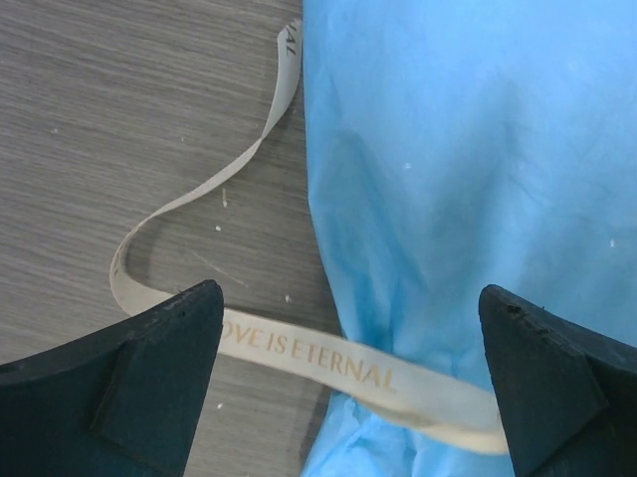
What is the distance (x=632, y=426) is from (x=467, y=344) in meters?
0.143

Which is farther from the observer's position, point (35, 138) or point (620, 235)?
point (35, 138)

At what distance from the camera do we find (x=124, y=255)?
0.819ft

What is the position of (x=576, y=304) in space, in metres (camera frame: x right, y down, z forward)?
(0.115, 0.030, 0.181)

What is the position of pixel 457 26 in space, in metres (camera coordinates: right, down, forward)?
(0.056, -0.085, 0.167)

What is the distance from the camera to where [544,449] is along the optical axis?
92mm

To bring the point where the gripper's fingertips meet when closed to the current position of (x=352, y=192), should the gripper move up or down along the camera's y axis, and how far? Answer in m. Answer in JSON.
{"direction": "up", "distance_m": 0.040}

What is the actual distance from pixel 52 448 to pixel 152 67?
0.224 metres

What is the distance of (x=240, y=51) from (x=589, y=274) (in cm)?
21.2

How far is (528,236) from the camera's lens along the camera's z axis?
17.4 centimetres

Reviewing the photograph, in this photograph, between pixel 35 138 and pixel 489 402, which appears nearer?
pixel 489 402

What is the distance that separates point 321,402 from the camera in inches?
9.72

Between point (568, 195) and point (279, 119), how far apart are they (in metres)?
0.153

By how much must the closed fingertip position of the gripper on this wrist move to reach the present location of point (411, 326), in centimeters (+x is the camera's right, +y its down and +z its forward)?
(3.4, 2.3, 5.3)

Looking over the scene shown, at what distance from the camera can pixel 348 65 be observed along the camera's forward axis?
183 mm

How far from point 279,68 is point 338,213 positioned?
9.9cm

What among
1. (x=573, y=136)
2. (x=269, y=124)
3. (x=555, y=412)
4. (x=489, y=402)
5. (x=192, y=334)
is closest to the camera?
(x=555, y=412)

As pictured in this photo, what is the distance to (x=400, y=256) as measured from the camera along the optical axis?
0.635 feet

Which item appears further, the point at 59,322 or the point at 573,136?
the point at 59,322

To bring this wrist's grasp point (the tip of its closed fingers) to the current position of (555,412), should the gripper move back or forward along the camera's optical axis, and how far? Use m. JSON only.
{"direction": "back", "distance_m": 0.062}

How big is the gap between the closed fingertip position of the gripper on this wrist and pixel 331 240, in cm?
5.7

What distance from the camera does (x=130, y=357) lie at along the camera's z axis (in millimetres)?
92

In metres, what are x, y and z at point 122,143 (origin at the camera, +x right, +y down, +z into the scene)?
(-0.108, -0.053, 0.249)

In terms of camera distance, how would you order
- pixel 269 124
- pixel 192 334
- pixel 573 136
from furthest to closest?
pixel 269 124, pixel 573 136, pixel 192 334

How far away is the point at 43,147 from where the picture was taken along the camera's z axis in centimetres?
25.0

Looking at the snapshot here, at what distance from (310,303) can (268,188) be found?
0.228ft

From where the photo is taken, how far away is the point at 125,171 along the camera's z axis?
249 millimetres
